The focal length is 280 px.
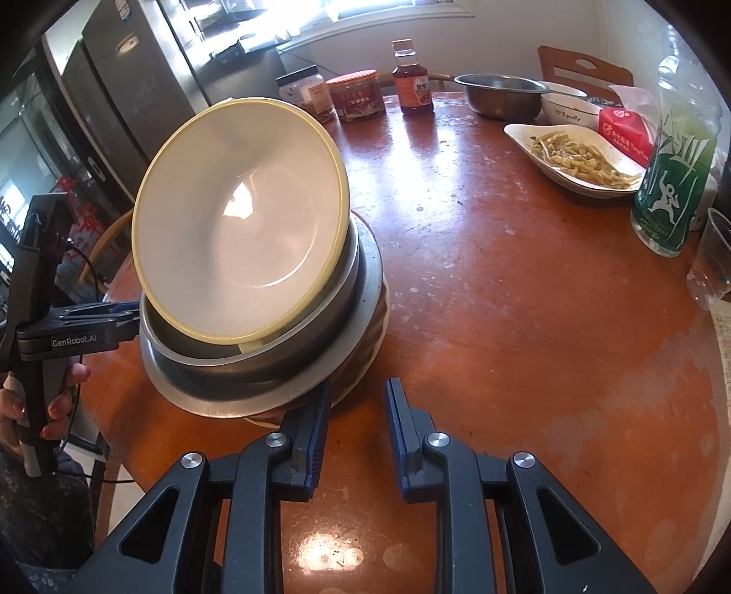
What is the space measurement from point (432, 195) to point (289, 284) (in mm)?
198

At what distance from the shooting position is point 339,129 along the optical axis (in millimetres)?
450

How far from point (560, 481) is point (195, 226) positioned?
0.239 meters

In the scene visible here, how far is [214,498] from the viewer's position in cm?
6.3

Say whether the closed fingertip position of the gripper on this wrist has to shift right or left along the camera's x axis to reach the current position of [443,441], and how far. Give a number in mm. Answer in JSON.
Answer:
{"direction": "right", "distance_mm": 24}

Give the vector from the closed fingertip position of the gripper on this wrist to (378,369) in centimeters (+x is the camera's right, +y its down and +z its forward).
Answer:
(1.0, -0.2, 4.1)

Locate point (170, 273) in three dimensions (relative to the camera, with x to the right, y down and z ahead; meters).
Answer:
(-0.097, -0.020, 0.119)

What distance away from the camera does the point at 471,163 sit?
275 mm

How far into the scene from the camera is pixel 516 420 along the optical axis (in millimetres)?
130

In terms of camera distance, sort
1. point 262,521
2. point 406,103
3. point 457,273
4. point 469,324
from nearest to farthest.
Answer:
point 262,521, point 469,324, point 457,273, point 406,103

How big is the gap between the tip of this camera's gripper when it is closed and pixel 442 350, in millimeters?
63

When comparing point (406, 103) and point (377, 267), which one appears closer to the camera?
point (377, 267)

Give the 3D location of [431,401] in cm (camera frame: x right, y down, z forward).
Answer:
(4.0, 5.0, 15.1)

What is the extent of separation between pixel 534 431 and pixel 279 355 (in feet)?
0.446

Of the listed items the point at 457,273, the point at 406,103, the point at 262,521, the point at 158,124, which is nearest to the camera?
the point at 262,521

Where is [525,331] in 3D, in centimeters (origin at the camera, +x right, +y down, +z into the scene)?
(10.4, 1.1, 15.6)

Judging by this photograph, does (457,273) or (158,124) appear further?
(158,124)

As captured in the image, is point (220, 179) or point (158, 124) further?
point (158, 124)

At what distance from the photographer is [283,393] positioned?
106 mm

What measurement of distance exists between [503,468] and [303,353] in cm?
8.4

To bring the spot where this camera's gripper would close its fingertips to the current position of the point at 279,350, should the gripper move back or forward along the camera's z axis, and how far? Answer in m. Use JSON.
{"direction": "back", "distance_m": 0.028}

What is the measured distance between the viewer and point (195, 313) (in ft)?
0.389

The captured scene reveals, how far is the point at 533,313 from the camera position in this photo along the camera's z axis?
0.527 ft

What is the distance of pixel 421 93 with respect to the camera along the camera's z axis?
368 millimetres

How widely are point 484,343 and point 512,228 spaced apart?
0.113 meters

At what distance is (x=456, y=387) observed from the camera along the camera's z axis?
151 mm

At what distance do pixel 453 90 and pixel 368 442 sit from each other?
1322 mm
